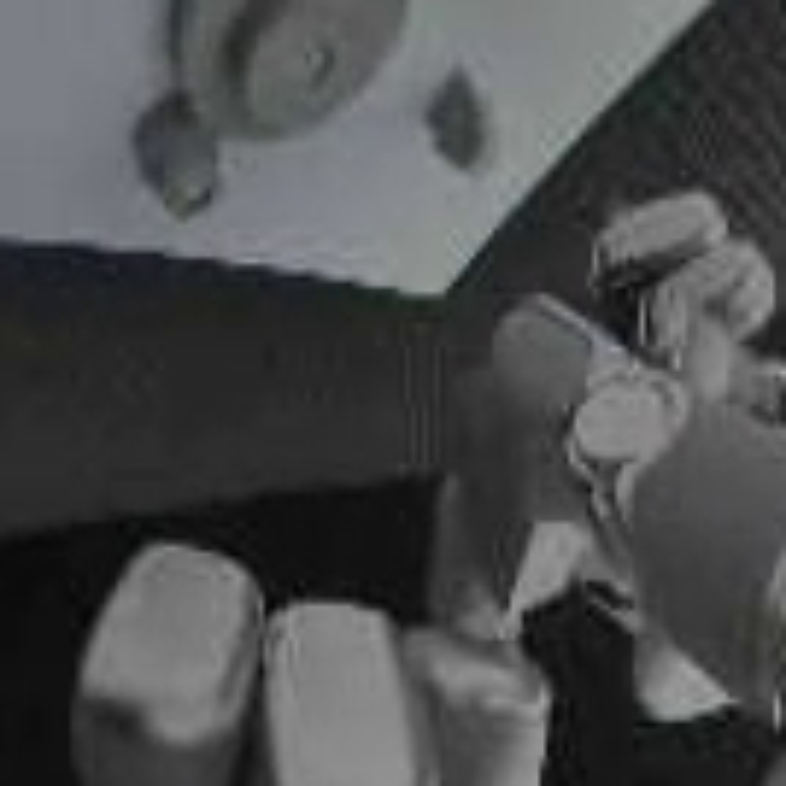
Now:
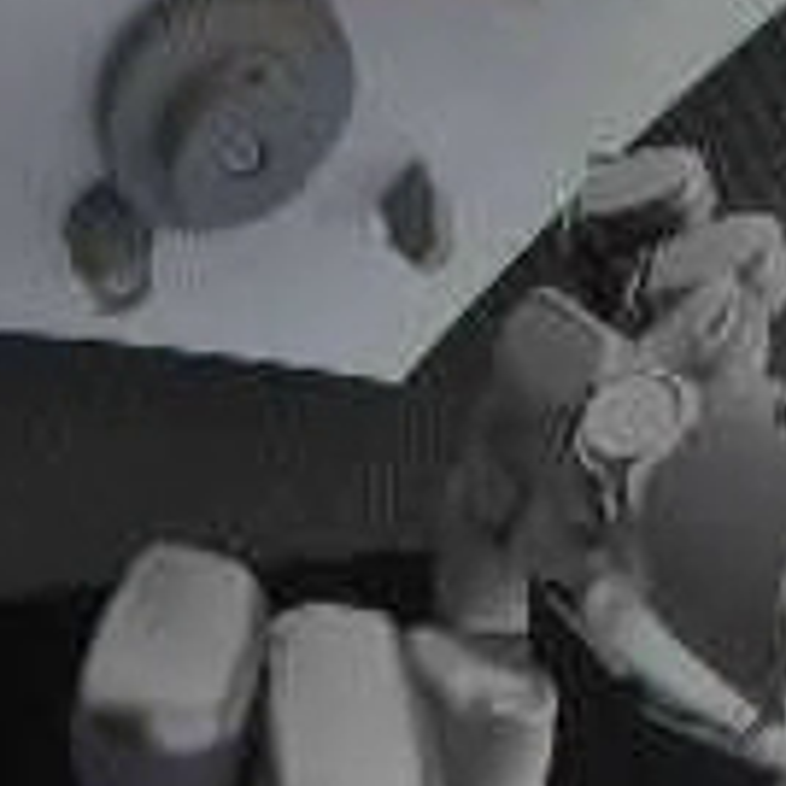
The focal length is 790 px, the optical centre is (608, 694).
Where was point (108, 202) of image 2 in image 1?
[177, 112]
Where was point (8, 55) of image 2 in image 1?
out of view
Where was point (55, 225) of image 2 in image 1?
[126, 136]
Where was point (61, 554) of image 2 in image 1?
[112, 475]
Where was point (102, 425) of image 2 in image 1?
[157, 339]
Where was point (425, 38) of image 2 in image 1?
out of view
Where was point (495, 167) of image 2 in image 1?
[535, 75]
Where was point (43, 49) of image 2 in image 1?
out of view
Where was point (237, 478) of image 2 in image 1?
[281, 394]
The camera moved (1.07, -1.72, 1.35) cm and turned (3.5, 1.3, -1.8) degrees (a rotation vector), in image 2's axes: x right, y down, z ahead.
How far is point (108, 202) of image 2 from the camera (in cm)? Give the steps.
In image 1: (177, 112)
Lens distortion: too large to triangulate
Depth ≈ 15.3 cm
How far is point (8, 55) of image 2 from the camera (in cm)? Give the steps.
In image 1: out of view, so can't triangulate
Depth ≈ 11.2 cm
